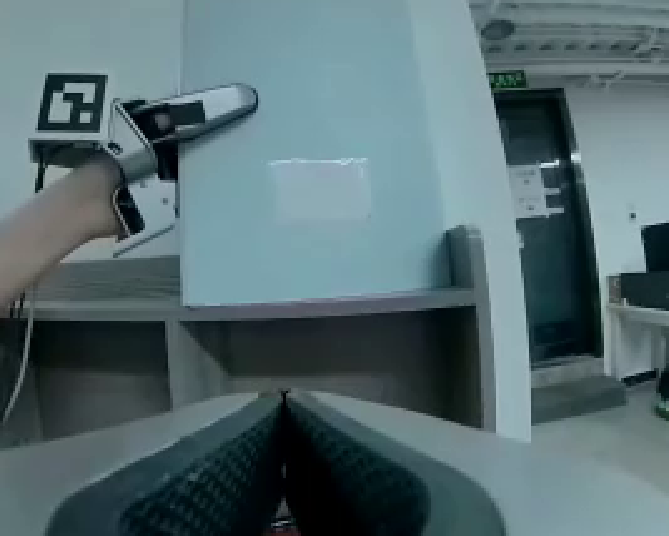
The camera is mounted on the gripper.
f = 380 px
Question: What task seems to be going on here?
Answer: Someone seems to be using hand-held grippers to handle or wipe a large pale blue panel standing on a shelf unit.

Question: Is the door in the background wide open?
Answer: No, the door in the background is shut.

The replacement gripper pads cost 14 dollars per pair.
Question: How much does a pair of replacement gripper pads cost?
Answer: 14 dollars

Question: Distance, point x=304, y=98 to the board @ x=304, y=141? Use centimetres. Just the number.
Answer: 4.2

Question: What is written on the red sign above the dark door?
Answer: The sign is green, and its writing is too blurry to read.

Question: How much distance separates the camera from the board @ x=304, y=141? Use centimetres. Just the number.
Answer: 32.2

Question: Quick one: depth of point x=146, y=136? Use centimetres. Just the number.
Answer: 26.9

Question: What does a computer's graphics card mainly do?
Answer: It processes and renders the images shown on the screen.

